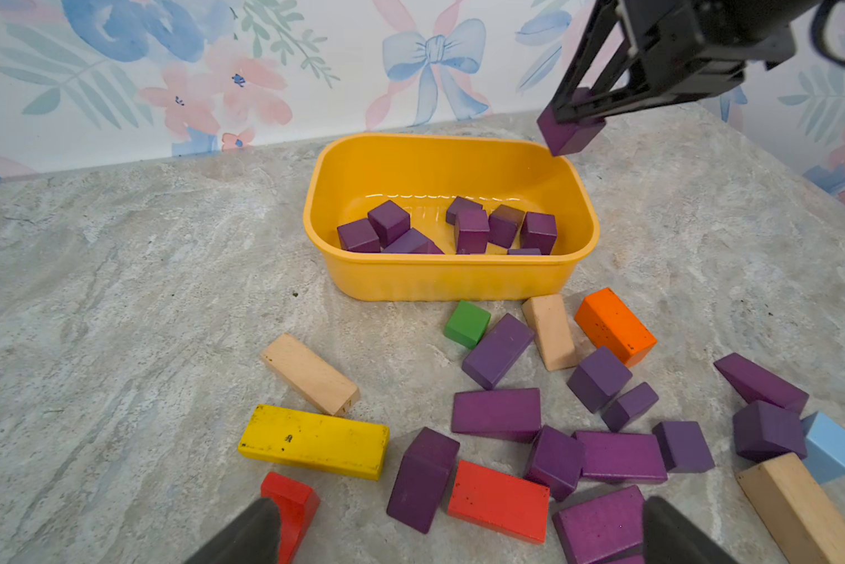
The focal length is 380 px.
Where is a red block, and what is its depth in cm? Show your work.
Position in the image: (499, 499)
Opposite edges: (452, 487), (547, 518)
Size in the image = sqrt((547 - 452)^2 + (518 - 487)^2) = 100 px
Actual size: about 6.0 cm
Distance = focal length * actual size / size in the image = 380 * 6.0 / 100 = 22.8 cm
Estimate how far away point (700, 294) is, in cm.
37.4
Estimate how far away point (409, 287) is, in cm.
30.8
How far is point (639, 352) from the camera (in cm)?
29.1
